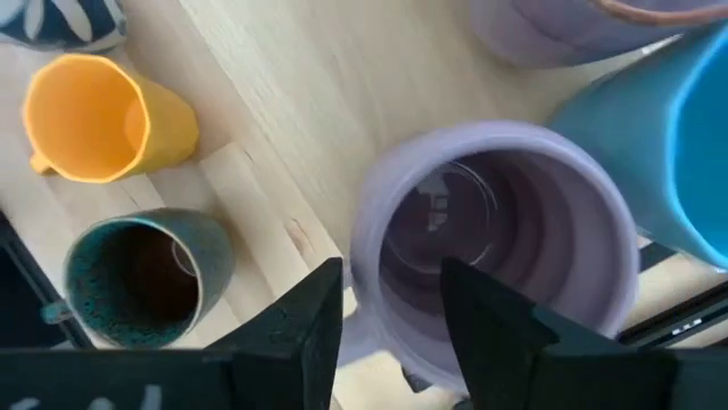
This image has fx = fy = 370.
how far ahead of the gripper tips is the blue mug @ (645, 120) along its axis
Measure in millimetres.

23 millimetres in the pointing direction.

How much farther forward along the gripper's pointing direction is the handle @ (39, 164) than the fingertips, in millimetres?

Close to 177 millimetres.

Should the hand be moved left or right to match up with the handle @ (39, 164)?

Left.

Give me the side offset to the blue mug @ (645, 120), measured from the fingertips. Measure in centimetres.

Just about 8.0 centimetres to the right.

